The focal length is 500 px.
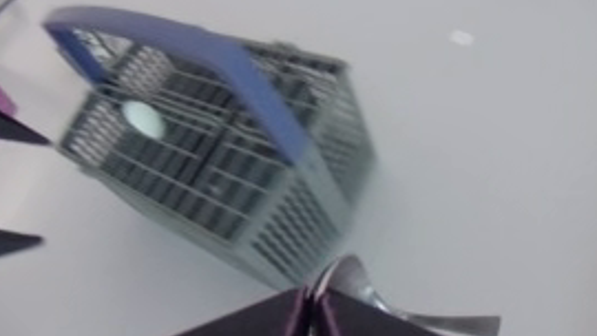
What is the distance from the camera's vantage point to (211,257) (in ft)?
1.431

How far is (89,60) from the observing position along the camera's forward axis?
39.5 cm

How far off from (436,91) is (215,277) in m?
0.258

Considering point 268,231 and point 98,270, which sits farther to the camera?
point 98,270

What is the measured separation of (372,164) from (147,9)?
1.475ft

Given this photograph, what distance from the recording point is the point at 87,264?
482mm

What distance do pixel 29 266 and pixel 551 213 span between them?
532 mm

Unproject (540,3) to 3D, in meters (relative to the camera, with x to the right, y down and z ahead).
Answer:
(0.248, -0.170, 0.455)

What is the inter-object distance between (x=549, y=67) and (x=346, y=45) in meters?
0.207

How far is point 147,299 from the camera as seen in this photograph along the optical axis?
0.436m

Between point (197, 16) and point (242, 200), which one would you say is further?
point (197, 16)

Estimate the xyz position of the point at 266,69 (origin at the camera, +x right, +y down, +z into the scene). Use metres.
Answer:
(-0.023, -0.071, 0.359)

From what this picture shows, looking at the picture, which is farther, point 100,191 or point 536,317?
point 100,191

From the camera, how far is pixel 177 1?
0.663 metres

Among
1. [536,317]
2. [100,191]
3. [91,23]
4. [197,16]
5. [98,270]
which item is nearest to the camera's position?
[91,23]

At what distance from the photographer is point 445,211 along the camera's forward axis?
0.384 metres

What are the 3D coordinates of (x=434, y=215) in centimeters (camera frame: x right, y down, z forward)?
(10.7, 3.8, 38.6)

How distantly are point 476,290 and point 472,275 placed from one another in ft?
0.041

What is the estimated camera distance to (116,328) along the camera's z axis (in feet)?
1.415

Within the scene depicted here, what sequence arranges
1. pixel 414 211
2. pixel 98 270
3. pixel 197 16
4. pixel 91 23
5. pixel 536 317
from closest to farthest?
pixel 91 23 → pixel 536 317 → pixel 414 211 → pixel 98 270 → pixel 197 16

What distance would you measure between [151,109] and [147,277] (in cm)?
17.6

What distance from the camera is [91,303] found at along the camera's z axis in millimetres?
455

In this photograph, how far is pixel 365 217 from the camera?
0.404 meters
